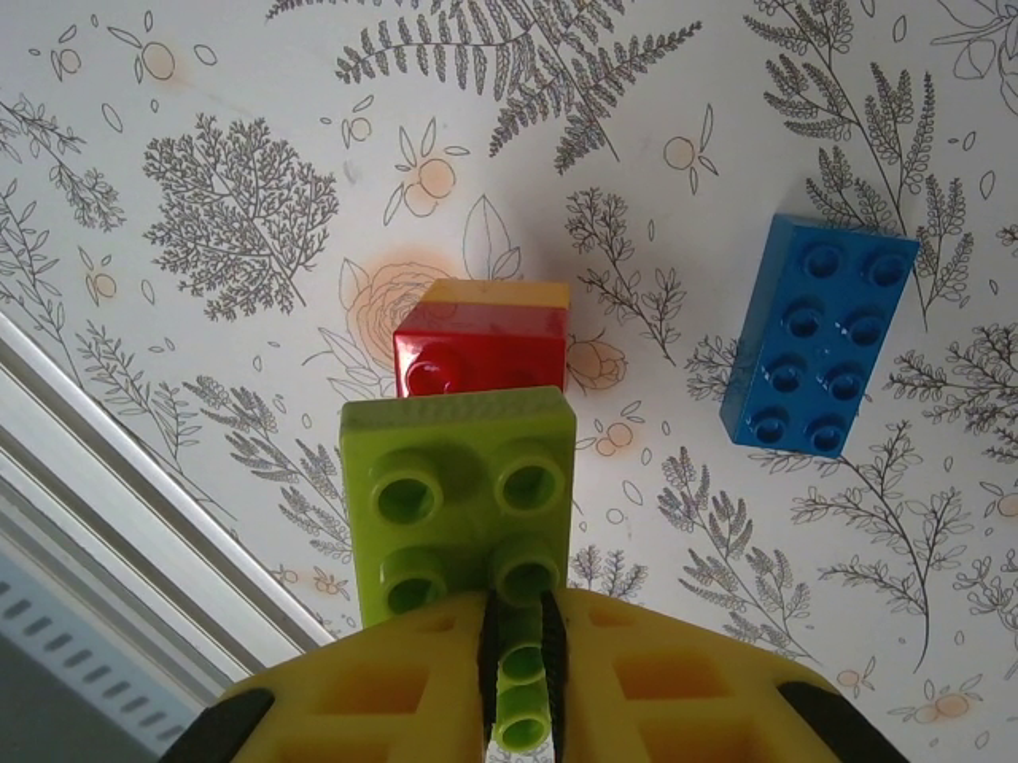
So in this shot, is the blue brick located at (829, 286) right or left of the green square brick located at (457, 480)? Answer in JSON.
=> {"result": "right"}
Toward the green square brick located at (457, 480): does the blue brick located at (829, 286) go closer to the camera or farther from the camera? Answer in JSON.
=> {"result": "closer"}
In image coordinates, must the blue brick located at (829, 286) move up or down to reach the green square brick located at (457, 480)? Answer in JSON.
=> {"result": "down"}
